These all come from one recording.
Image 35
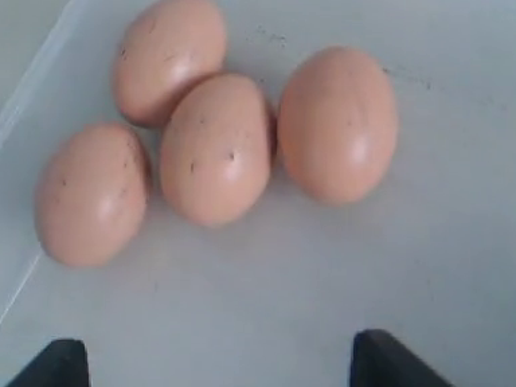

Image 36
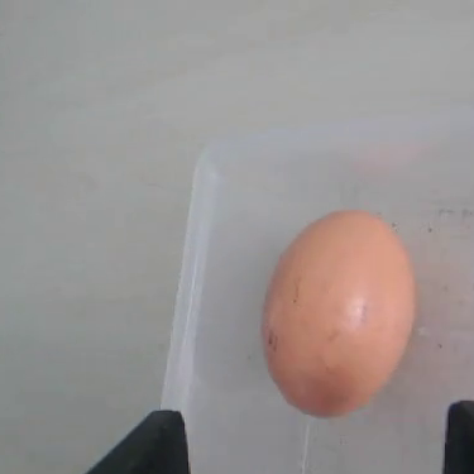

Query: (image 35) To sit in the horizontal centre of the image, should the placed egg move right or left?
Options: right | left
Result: right
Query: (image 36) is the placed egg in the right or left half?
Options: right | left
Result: right
